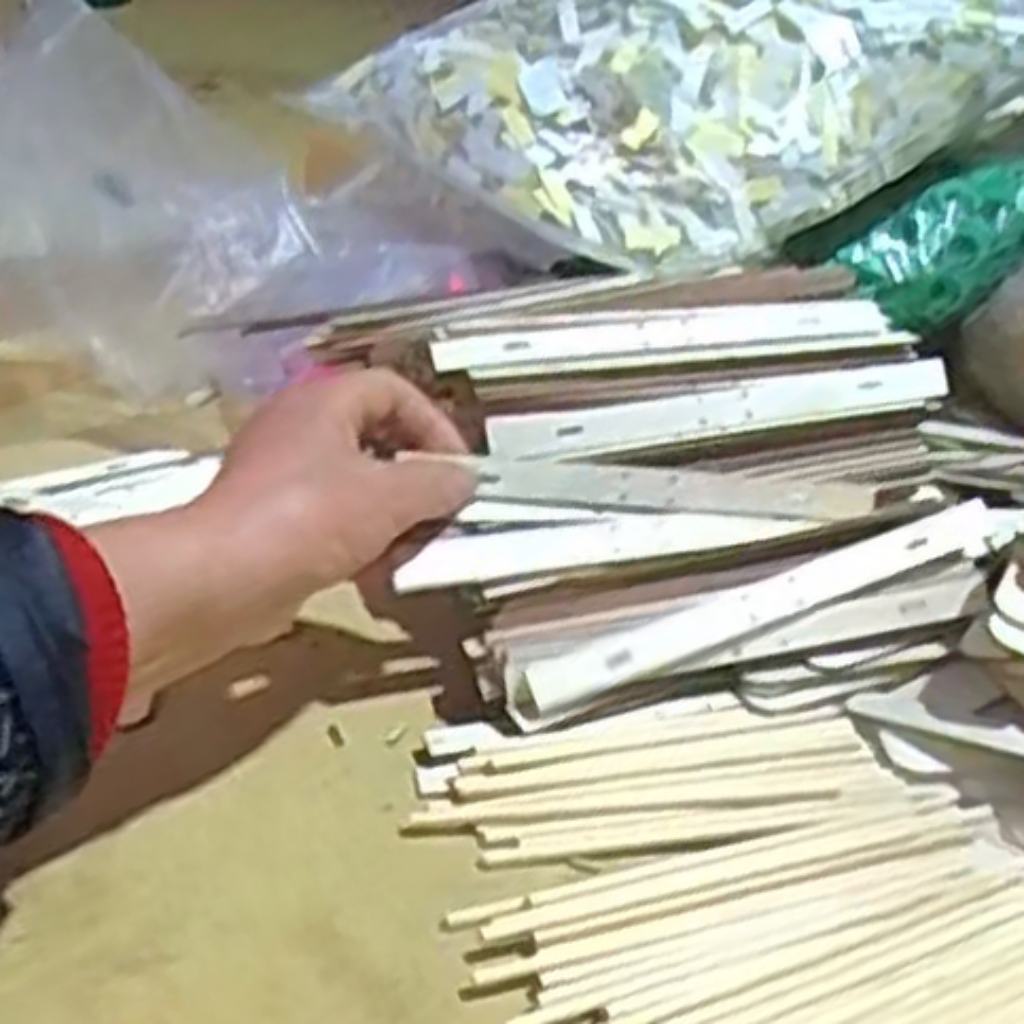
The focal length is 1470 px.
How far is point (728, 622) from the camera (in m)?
0.556
